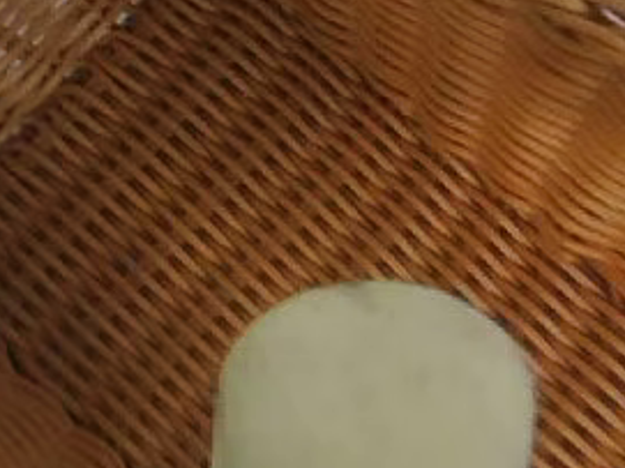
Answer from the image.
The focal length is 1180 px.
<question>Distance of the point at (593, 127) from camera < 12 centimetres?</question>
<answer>no</answer>
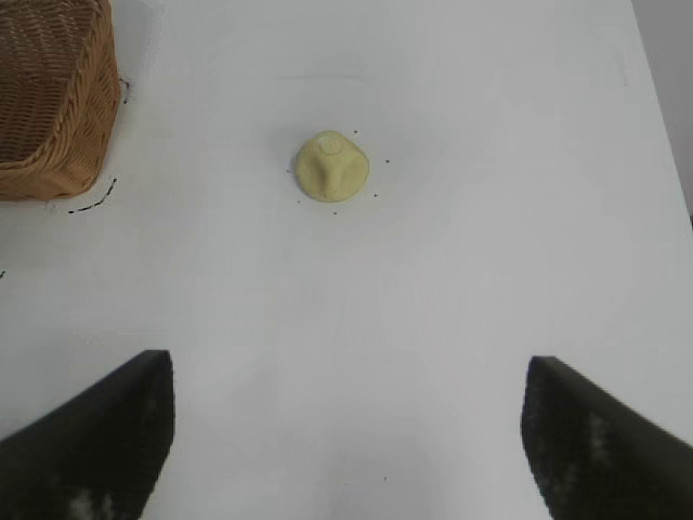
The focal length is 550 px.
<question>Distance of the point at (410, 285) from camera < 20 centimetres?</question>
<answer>no</answer>
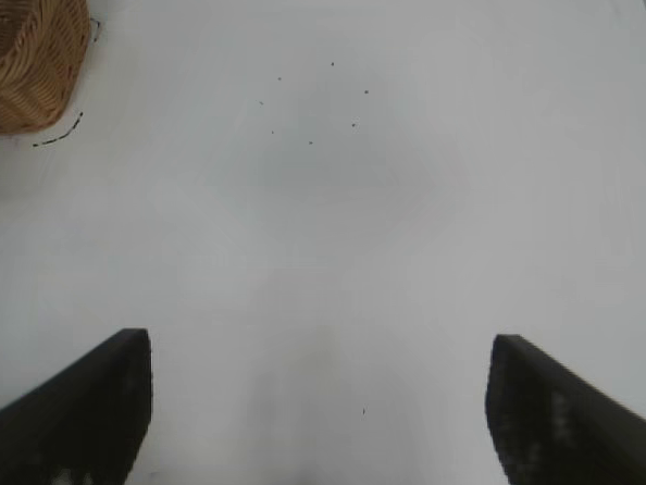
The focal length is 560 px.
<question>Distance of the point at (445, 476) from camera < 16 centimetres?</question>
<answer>no</answer>
